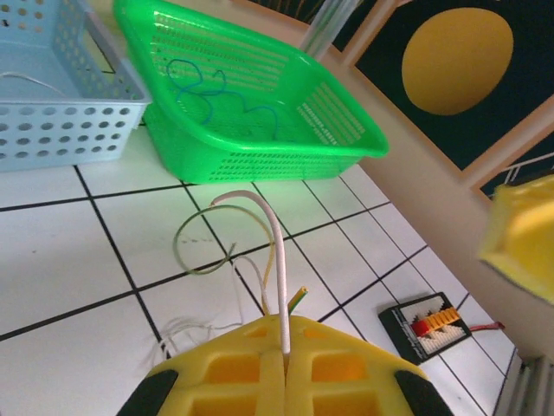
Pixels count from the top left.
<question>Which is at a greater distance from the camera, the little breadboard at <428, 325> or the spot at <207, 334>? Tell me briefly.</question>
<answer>The little breadboard at <428, 325> is deeper.</answer>
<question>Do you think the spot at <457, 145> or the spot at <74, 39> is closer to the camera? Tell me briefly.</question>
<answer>The spot at <74, 39> is closer.</answer>
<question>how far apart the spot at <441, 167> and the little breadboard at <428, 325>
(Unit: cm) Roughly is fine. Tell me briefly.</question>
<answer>Looks like 34 centimetres.</answer>
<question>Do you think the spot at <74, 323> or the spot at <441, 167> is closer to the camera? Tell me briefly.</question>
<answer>Looks like the spot at <74, 323>.</answer>
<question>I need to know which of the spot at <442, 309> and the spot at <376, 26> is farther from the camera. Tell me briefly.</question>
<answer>The spot at <376, 26> is further.</answer>
